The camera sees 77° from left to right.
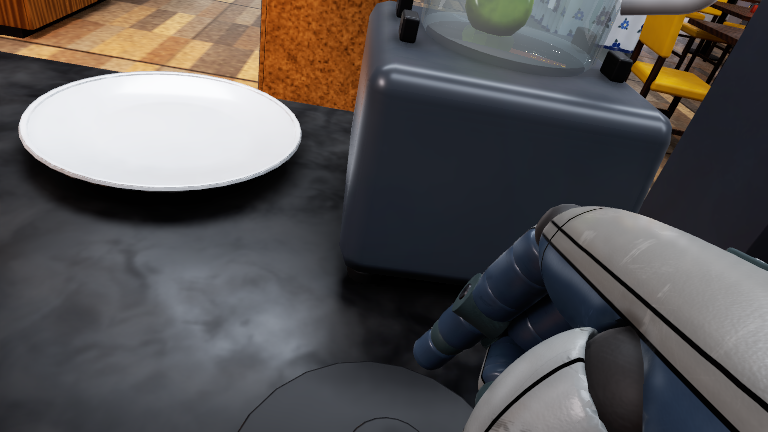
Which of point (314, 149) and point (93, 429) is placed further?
point (314, 149)

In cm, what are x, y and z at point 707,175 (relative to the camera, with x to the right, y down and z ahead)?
(114.3, -14.3, 172.2)

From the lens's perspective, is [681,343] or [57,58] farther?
[57,58]

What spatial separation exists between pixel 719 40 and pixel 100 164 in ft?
18.997

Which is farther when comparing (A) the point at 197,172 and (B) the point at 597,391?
(A) the point at 197,172

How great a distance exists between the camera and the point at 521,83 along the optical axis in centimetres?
27.0

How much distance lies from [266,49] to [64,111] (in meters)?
1.928

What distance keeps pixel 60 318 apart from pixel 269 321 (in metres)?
0.107

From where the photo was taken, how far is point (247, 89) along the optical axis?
495 millimetres

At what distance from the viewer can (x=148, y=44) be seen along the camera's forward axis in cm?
303.4

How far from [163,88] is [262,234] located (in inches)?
8.98

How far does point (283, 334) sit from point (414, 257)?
0.090m

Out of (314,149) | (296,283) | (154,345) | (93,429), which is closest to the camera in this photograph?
(93,429)

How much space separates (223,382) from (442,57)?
0.213 metres

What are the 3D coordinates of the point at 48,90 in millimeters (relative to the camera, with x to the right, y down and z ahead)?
(-312, -117, 453)

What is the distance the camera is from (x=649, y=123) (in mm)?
271

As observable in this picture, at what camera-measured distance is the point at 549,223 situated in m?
0.123

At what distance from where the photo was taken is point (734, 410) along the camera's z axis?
0.181 ft

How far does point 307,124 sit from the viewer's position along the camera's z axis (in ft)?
1.629

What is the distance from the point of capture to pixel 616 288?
0.084 meters

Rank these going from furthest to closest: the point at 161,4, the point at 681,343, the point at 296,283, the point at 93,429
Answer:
the point at 161,4 → the point at 296,283 → the point at 93,429 → the point at 681,343

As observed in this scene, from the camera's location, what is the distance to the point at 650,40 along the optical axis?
2820 millimetres

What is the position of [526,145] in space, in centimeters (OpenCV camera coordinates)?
(7.9, -3.9, 27.1)
